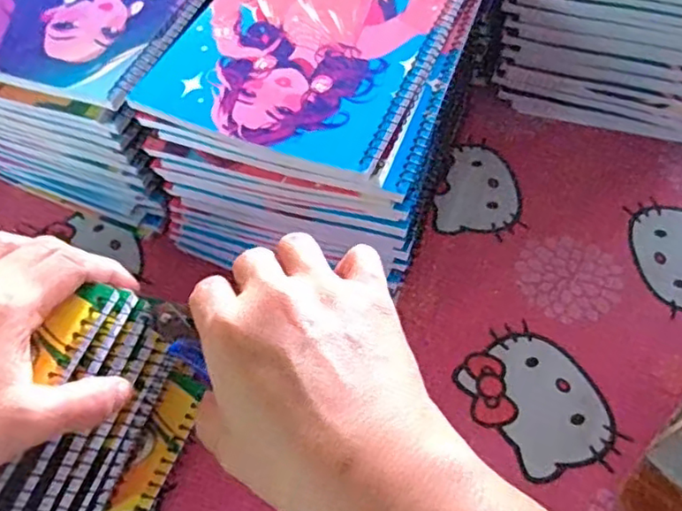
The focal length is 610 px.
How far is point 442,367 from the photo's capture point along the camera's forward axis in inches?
14.96

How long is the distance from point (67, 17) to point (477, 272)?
1.045 ft

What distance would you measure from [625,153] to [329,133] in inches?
9.87

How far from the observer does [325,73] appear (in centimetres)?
35.0

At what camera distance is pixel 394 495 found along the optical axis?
18.7cm

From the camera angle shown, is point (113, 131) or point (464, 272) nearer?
point (113, 131)

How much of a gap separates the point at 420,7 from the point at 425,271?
17.1 centimetres

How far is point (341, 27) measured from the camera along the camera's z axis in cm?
36.9

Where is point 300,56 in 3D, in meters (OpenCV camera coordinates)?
(-0.024, -0.119, 0.359)

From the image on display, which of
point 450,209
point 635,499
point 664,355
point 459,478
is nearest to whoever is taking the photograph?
point 459,478

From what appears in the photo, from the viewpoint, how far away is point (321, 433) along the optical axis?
198 mm

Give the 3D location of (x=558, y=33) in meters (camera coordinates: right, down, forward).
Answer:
(0.157, -0.160, 0.425)

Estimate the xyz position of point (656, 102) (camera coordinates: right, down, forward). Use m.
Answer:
(0.232, -0.111, 0.431)

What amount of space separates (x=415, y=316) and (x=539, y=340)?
0.078 m

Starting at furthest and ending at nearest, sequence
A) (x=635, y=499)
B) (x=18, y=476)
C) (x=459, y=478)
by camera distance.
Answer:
(x=635, y=499) > (x=18, y=476) > (x=459, y=478)

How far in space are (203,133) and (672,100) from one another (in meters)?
0.331

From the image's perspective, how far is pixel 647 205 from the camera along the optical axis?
0.421 m

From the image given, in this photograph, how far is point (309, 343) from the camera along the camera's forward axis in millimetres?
214

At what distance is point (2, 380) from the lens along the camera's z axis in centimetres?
24.7

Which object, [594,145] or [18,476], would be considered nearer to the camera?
[18,476]

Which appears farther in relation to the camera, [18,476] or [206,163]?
[206,163]

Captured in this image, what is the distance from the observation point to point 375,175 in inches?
12.52

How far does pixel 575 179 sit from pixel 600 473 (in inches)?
7.98
